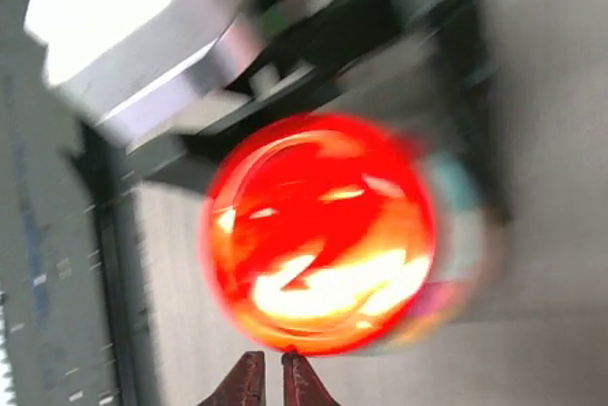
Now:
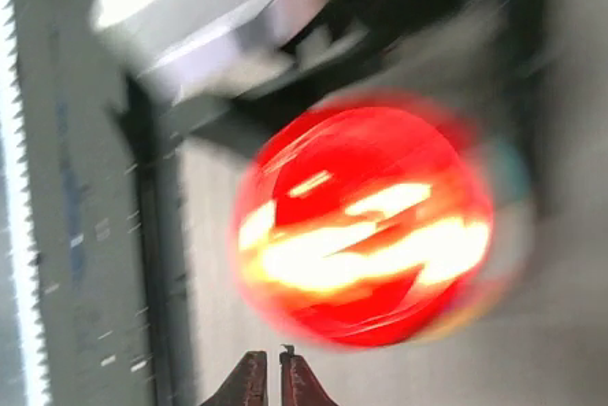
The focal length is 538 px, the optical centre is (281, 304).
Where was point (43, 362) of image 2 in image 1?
[11, 401]
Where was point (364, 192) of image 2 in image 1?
moved
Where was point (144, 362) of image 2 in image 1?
[111, 397]
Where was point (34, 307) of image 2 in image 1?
[1, 347]
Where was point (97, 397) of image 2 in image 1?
out of view
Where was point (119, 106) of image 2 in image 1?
[75, 149]
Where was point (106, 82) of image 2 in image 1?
[61, 127]
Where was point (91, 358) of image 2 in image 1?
[59, 395]
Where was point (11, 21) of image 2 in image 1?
out of view
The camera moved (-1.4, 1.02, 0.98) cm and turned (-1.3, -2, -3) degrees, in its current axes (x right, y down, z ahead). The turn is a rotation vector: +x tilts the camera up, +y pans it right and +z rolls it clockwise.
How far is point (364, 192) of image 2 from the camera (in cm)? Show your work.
In image 1: it moved, so can't triangulate
Depth by eye ≈ 12.4 cm
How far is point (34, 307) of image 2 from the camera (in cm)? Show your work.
In image 1: (1, 347)
Lens distortion: small
With the camera's turn undone = (1, 347) rotated by (1.3, 2, 3) degrees = (23, 320)
Shift in y = 320 - 307 = 13 px
Pixels from centre = 320 - 304 = 16 px
Depth = (focal length · move down - pixels from centre · move ahead) / shift = (538 · 1.02 - 16 · 0.98) / 13 = (548.76 - 15.68) / 13 = 533.08 / 13 = 41.0 cm
